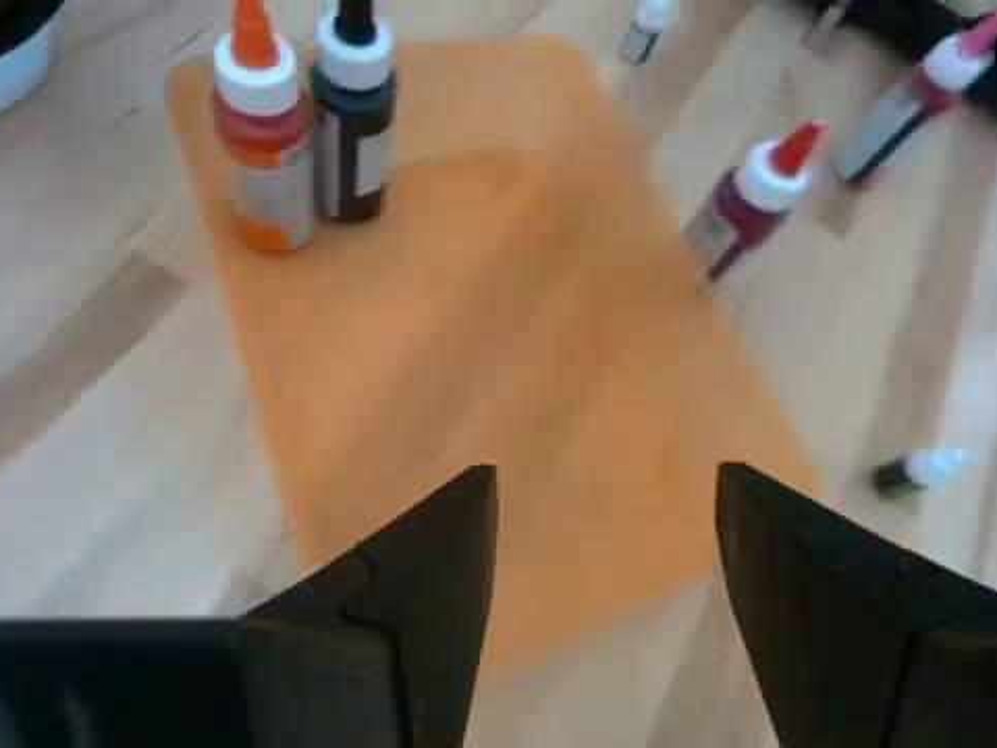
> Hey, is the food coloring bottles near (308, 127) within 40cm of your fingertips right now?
Yes
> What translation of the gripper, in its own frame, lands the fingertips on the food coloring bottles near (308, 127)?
Left: 10.5cm, up: 5.9cm, forward: 18.1cm
